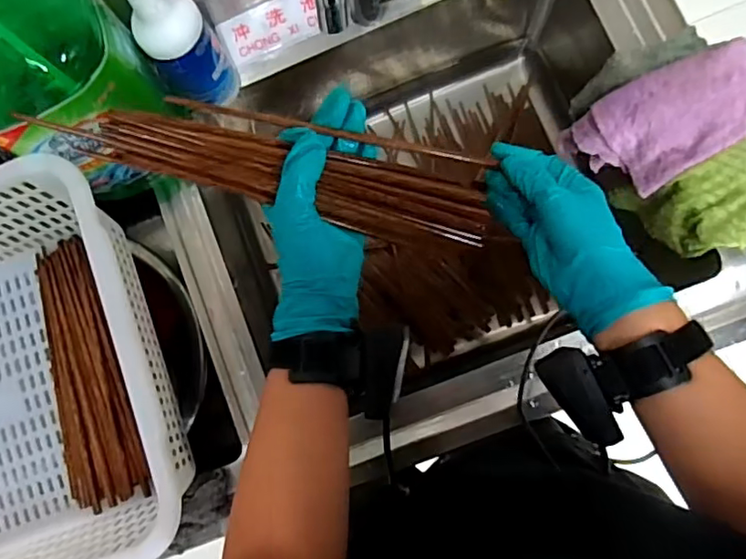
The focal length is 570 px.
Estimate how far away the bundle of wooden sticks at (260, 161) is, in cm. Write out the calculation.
Edges: (18, 116), (492, 218)
Physical size ≈ 35.8 cm
Size in pixels = √((492 - 18)² + (218 - 116)²) = 485 px
Depth = focal length · physical size / size in pixels = 570 · 35.8 / 485 = 42.1 cm
